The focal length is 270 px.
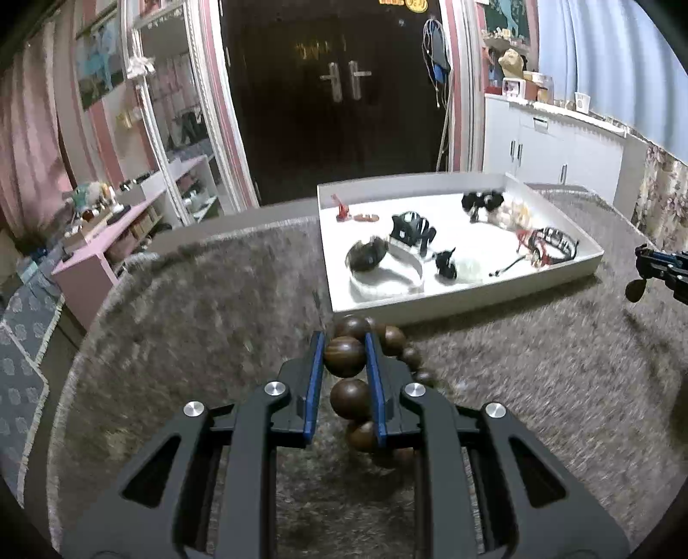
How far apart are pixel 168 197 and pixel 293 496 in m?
1.685

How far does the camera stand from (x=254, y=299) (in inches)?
10.16

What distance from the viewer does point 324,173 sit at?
1766mm

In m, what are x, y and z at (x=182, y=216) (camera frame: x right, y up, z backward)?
(-1.003, 0.363, -1.422)

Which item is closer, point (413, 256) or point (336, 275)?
point (413, 256)

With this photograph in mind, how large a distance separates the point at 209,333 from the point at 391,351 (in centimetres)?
18.3

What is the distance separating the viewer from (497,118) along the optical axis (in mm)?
1177

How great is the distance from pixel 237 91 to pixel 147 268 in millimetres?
1574

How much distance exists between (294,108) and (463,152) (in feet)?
3.861

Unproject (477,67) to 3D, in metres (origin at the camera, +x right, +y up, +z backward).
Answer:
(0.821, 1.260, -1.090)

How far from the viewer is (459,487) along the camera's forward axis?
3.9 cm

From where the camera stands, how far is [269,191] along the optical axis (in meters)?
1.799

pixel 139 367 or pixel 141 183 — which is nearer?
pixel 139 367

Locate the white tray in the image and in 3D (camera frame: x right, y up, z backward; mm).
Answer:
(465, 301), at (101, -23, -204)

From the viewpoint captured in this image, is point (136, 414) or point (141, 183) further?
point (141, 183)

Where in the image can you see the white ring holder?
[387,280]

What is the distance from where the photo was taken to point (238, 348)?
21.2cm

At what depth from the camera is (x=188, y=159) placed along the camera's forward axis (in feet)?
5.426

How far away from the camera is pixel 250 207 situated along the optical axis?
1.639 m
